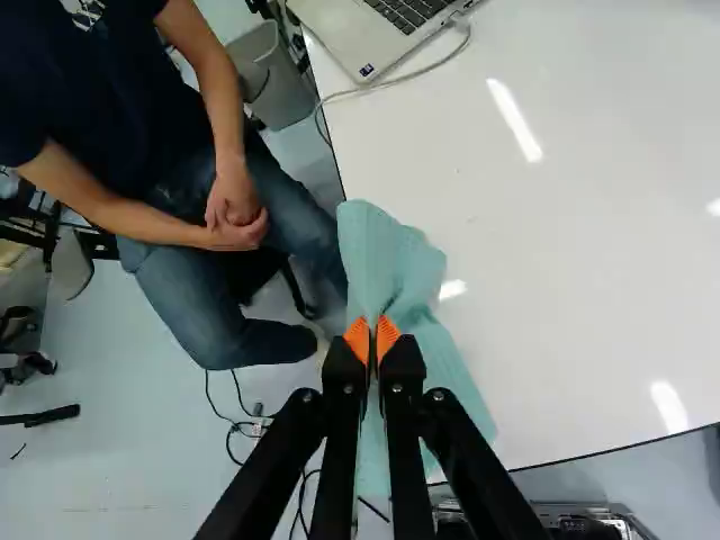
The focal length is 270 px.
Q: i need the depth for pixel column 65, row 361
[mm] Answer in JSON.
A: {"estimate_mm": 1648}
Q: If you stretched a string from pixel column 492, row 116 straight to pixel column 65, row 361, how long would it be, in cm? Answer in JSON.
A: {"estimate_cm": 257.6}
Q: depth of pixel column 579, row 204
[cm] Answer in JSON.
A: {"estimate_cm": 26.5}
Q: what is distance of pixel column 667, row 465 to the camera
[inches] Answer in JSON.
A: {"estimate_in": 28.3}
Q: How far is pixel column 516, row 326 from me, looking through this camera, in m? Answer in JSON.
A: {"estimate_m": 0.253}
